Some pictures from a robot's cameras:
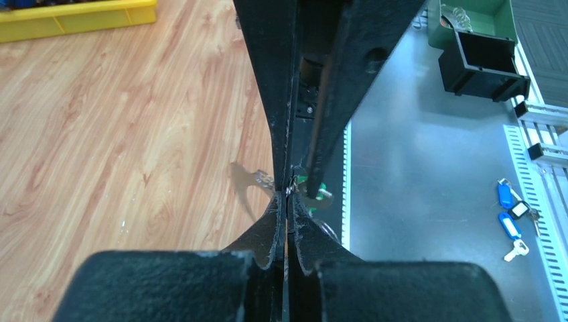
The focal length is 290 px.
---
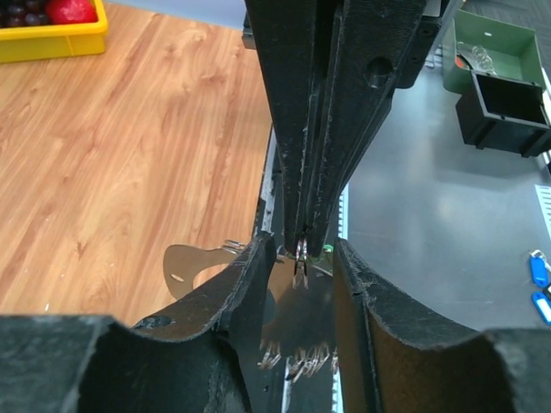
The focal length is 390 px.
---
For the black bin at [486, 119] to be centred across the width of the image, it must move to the left.
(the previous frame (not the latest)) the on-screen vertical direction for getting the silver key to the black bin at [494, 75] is up
